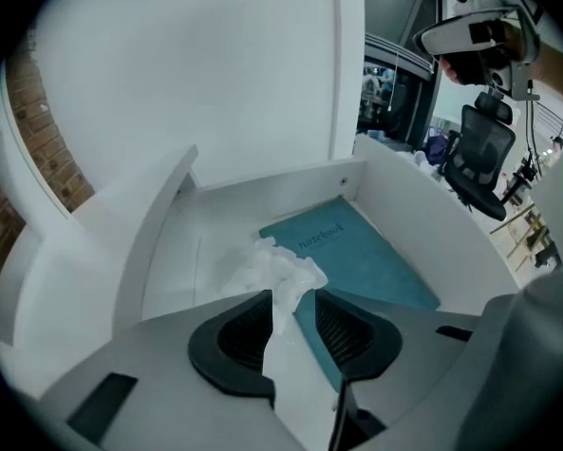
Next, the distance between the open desk drawer at [401, 201] and the teal notebook at [354, 254]. Reply in plain English.
~3.8 inches

In the actual world, the spot at [324, 266] is how far from the spot at [367, 106]? Reply in plain English.
Looks like 69.3 inches.

Which one is less deep in the scene, the spot at [328, 140] or the open desk drawer at [401, 201]? Reply in plain English.
Looks like the open desk drawer at [401, 201].

Give the depth of the teal notebook at [354, 254] relative to the camera. Reply in plain English.
Maybe 6.8 inches.

